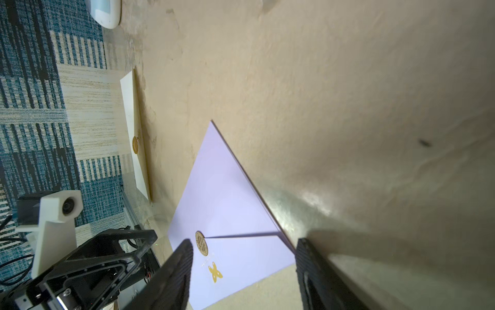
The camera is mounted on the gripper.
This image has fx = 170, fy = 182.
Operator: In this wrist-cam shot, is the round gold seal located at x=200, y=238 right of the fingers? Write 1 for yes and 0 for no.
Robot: 0
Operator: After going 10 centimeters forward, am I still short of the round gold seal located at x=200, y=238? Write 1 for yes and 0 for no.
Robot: 0
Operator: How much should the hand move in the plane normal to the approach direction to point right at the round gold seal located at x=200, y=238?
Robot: 5.0 centimeters to the left, 7.7 centimeters down
